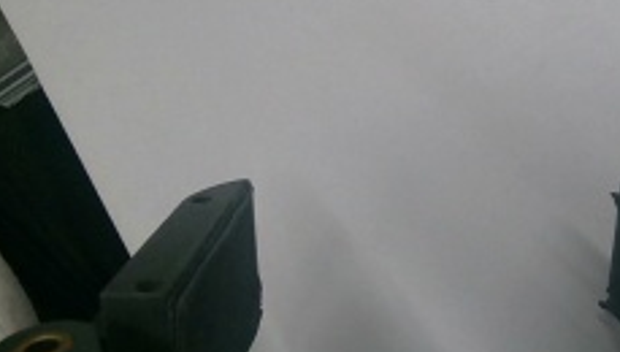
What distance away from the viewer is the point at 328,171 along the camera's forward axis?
137 millimetres

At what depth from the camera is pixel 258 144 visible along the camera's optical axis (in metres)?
0.148

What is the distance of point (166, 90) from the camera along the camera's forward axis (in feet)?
0.550

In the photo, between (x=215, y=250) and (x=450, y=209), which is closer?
(x=215, y=250)

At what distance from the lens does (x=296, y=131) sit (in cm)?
14.6

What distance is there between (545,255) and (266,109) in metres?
0.078

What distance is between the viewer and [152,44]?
179 mm

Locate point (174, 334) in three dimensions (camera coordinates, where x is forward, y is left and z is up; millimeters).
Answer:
(67, 15, -17)

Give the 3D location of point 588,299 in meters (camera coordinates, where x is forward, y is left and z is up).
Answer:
(0.103, -0.052, -0.023)

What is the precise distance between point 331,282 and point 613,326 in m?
0.055

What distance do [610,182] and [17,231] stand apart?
0.845 feet

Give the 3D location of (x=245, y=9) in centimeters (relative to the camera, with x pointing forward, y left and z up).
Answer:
(17.4, 1.8, 4.8)

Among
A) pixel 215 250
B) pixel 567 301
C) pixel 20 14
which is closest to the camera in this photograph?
pixel 215 250

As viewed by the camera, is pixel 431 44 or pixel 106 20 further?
pixel 106 20

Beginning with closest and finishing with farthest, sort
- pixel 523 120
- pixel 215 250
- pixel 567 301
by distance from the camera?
pixel 215 250 → pixel 567 301 → pixel 523 120

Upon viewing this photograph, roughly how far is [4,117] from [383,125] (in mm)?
261

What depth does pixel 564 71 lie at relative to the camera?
12.8cm

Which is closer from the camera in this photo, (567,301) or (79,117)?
(567,301)

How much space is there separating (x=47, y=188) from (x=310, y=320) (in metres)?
0.213

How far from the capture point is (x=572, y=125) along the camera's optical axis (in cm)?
12.1

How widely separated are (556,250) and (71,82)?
0.470 ft

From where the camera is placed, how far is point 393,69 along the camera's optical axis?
14.5 centimetres

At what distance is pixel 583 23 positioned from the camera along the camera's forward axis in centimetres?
13.3
